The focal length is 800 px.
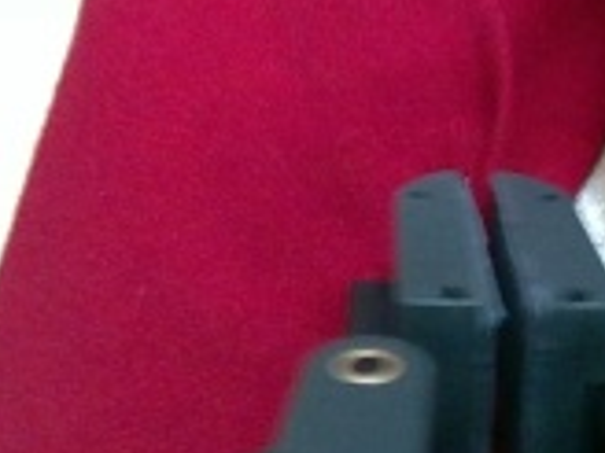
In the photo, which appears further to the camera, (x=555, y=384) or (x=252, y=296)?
(x=252, y=296)

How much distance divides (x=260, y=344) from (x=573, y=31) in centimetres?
7.6

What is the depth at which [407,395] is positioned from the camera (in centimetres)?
6.8

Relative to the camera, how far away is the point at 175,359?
11.1cm

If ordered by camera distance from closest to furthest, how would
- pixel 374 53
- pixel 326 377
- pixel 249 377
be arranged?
pixel 326 377, pixel 249 377, pixel 374 53

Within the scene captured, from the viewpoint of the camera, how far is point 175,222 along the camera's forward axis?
0.122m

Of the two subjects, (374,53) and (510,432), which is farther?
(374,53)

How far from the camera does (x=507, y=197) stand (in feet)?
0.326

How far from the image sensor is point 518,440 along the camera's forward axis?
0.261 ft

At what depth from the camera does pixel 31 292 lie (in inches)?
4.64

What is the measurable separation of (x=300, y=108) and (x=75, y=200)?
3.8cm

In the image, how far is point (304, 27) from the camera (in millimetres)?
143

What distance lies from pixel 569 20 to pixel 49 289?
0.094 metres

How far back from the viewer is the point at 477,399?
7.9 centimetres

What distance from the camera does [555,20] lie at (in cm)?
13.4

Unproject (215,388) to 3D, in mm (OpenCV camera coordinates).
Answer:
(-11, 21, 108)

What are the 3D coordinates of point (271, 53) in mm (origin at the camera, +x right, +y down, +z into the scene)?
(-5, -30, 141)

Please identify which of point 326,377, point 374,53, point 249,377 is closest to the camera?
point 326,377

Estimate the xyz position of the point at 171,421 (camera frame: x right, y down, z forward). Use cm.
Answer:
(-1.6, 2.5, 10.5)

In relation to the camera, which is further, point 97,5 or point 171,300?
point 97,5

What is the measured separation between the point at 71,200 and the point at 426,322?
0.222 ft

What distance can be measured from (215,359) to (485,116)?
56 mm

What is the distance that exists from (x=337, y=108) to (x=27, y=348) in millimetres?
58
